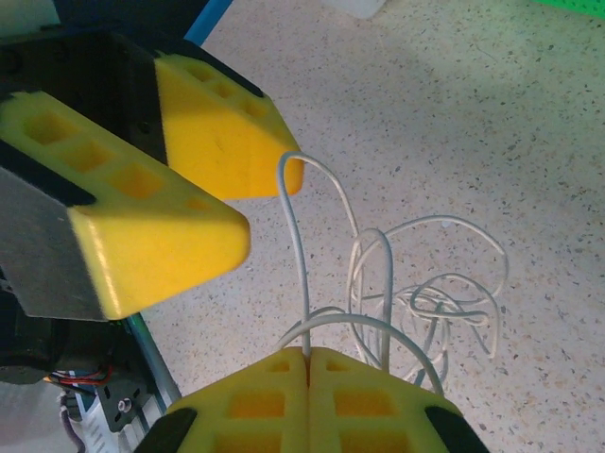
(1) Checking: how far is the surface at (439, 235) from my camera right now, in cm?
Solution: roughly 27.7 centimetres
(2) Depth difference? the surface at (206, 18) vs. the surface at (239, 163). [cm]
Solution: roughly 43.5 centimetres
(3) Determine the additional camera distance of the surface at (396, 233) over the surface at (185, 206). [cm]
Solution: roughly 21.0 centimetres
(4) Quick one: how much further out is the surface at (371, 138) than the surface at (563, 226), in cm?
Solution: roughly 9.8 centimetres
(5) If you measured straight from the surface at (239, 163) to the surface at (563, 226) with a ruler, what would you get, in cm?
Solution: roughly 21.9 centimetres
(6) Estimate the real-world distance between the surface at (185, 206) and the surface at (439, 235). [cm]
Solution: roughly 23.1 centimetres
